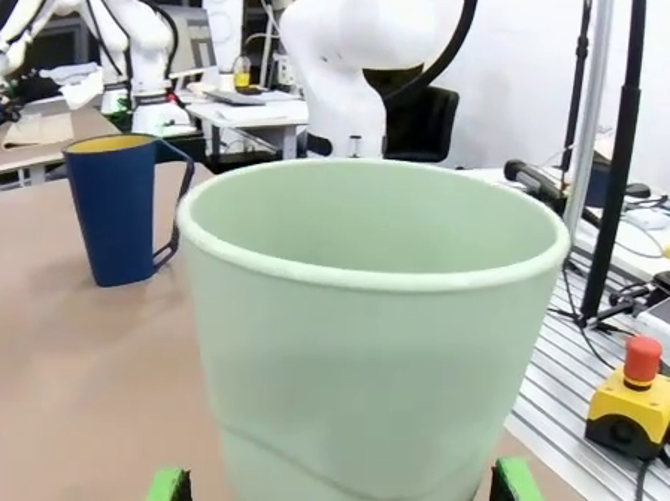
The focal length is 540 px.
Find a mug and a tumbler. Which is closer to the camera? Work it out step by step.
Mug: pixel (120, 206), depth ≈ 39.3 cm
Tumbler: pixel (372, 409), depth ≈ 9.5 cm
Compare the depths: 9.5 < 39.3
Answer: tumbler
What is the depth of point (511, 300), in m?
0.090
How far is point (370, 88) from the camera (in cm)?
71.8
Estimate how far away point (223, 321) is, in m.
0.097
